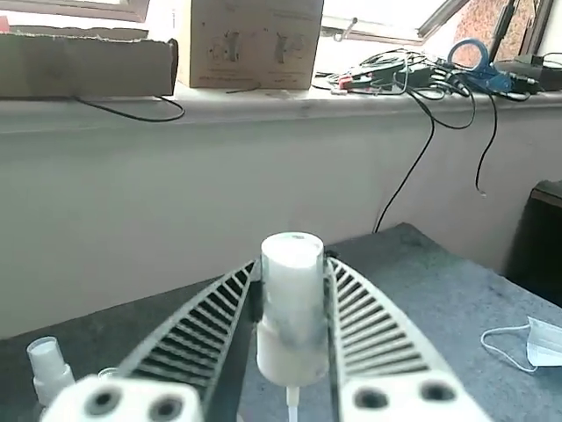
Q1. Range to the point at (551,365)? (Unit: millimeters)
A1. 468 mm

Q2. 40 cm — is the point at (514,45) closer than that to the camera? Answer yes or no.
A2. no

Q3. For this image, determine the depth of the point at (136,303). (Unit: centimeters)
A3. 53.1 cm

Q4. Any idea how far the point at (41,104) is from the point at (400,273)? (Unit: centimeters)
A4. 55.2 cm

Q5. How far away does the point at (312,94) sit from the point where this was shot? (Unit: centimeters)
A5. 54.7 cm

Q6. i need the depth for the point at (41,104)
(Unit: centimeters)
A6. 35.1 cm

